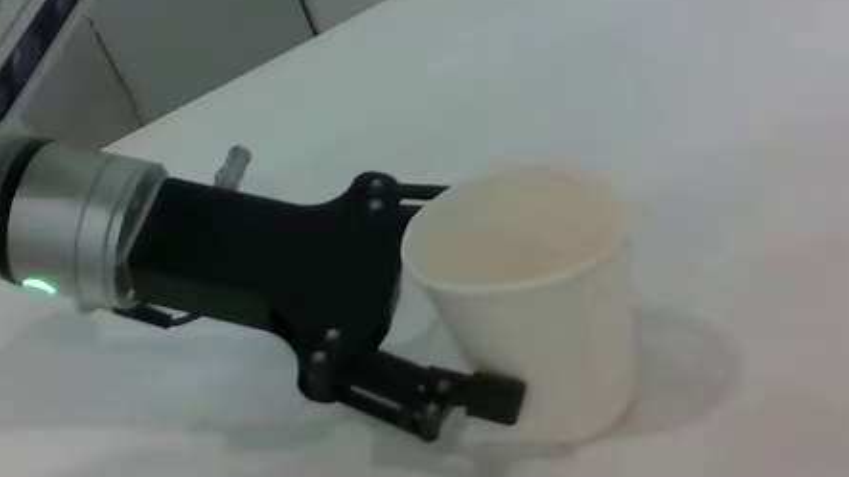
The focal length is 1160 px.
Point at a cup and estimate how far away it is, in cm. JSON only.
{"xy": [520, 253], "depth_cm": 40.0}
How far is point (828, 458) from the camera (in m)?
0.364
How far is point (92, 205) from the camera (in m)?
0.393
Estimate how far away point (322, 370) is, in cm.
37.6
